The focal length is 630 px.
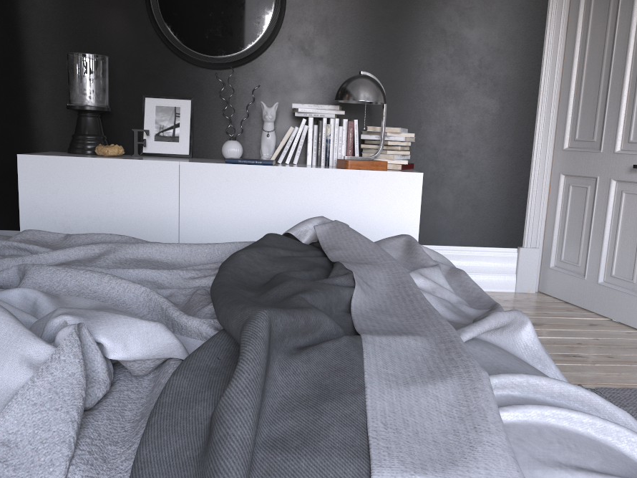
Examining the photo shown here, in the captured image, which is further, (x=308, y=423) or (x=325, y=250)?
(x=325, y=250)

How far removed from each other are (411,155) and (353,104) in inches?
21.5

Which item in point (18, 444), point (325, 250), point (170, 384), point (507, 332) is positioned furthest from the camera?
point (325, 250)

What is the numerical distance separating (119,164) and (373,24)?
6.39 ft

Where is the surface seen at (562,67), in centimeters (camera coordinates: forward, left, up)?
(449, -174, 121)

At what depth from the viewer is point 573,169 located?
4.38 meters

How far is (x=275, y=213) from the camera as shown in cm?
388

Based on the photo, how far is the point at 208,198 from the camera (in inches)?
151

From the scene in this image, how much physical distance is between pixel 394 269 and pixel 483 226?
302 centimetres

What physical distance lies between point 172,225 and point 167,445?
10.2ft

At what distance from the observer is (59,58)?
429 cm

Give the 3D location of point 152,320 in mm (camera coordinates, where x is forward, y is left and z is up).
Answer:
(1200, 312, -154)

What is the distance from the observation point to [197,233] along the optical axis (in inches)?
152

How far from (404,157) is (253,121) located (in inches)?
42.5

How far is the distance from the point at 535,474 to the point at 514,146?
13.1 feet

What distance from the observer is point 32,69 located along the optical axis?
4288mm

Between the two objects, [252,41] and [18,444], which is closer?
[18,444]

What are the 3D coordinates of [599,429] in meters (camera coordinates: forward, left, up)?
(0.99, -0.45, -0.30)

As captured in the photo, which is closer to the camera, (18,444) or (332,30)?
(18,444)

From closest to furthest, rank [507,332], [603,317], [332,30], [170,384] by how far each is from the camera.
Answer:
[170,384], [507,332], [603,317], [332,30]

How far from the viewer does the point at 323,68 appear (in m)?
4.39

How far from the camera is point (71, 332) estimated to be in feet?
3.14

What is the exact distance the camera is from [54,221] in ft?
12.5
